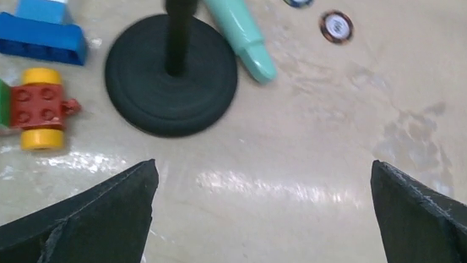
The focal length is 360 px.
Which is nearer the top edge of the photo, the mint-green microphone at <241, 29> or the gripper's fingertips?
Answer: the mint-green microphone at <241, 29>
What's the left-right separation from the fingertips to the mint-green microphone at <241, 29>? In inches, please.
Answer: left 1.2
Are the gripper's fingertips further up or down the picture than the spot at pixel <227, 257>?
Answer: up
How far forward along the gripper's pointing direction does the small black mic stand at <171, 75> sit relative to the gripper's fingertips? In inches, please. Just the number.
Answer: 5.8
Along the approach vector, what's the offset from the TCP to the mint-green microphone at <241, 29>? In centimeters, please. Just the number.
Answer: 19.3
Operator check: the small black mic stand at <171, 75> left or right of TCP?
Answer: left
